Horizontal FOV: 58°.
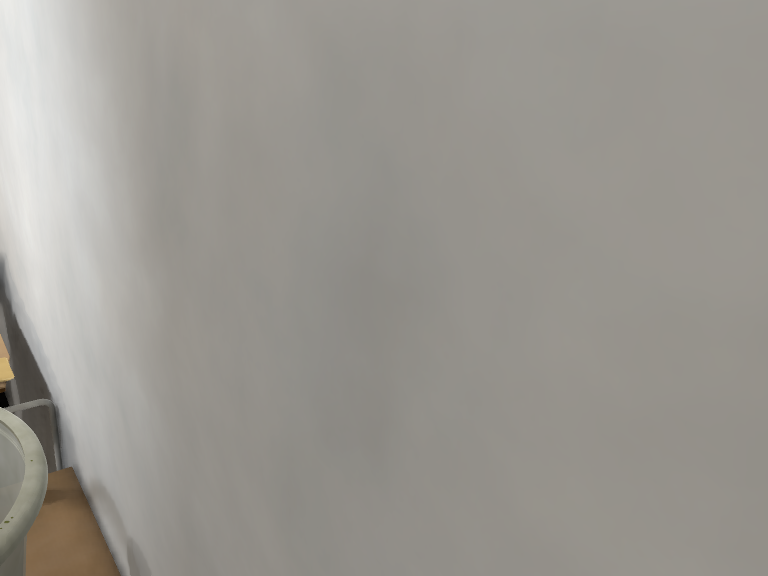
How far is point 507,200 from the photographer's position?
273mm

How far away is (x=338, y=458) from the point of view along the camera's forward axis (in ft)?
1.407

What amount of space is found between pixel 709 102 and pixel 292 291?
28.7 cm

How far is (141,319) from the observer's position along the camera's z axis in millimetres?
735

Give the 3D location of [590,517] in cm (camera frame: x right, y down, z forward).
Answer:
(7.9, 8.8, 26.8)

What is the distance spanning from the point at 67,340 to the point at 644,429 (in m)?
1.054

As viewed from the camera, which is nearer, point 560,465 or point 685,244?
point 685,244

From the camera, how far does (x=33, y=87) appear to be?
3.187 feet

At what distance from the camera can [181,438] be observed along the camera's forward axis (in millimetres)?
695

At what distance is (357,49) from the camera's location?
336 mm

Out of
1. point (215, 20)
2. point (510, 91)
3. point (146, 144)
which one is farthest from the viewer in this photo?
point (146, 144)

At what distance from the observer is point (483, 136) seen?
0.912 ft

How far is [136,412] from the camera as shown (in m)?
0.827

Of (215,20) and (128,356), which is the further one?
(128,356)

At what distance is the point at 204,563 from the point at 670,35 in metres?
0.669

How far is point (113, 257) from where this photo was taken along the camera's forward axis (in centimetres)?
78.3

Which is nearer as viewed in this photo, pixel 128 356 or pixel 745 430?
pixel 745 430

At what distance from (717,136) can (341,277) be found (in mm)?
224

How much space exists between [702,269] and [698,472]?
0.067 meters

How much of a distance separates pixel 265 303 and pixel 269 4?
0.189 m

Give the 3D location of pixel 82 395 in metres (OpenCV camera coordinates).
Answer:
(-0.471, 0.168, 1.092)

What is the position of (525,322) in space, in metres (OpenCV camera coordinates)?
(0.056, 0.014, 0.278)

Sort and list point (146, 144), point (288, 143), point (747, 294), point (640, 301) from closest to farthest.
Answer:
point (747, 294) → point (640, 301) → point (288, 143) → point (146, 144)
